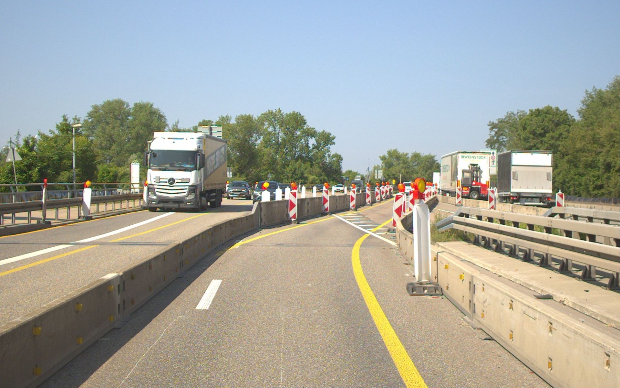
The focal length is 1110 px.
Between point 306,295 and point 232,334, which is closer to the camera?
point 232,334

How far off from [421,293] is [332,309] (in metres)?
2.03

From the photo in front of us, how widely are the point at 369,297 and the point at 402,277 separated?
2919mm

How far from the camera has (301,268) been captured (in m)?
18.8

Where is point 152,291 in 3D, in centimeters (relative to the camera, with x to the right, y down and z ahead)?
(-185, 120, 1316)

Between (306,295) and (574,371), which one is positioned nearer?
(574,371)

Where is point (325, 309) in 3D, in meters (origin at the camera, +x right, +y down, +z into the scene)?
(0.20, 1.39, 12.99)

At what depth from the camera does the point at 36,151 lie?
5781 centimetres

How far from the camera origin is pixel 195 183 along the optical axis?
5369cm

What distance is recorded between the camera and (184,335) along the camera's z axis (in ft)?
35.5

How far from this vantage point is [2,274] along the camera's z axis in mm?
17043

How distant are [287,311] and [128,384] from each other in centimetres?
487

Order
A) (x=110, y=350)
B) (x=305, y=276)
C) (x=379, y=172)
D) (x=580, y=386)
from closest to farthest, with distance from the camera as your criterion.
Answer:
(x=580, y=386) < (x=110, y=350) < (x=305, y=276) < (x=379, y=172)

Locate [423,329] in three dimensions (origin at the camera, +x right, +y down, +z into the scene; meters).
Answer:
(1.18, 1.42, 11.33)

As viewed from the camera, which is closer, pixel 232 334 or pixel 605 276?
pixel 232 334

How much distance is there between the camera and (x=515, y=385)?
8.37m

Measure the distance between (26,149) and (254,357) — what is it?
44.4 metres

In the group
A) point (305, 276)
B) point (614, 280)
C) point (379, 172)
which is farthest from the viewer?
point (379, 172)

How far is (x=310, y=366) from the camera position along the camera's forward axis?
29.8ft

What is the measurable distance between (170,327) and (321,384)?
11.5 feet

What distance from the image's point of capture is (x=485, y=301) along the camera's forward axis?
11500 mm

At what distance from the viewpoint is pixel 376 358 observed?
30.9 ft

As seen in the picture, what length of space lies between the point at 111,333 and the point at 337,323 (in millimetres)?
2538
